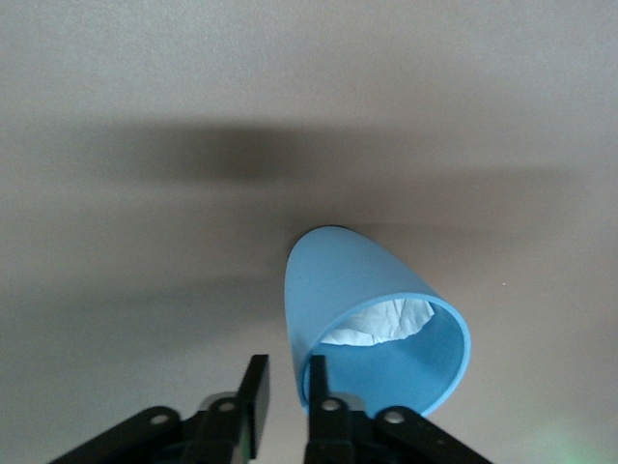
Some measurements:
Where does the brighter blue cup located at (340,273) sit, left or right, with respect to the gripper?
right
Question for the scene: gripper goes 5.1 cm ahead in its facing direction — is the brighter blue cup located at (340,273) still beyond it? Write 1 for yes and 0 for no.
0
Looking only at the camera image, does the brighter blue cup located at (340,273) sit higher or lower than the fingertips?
higher
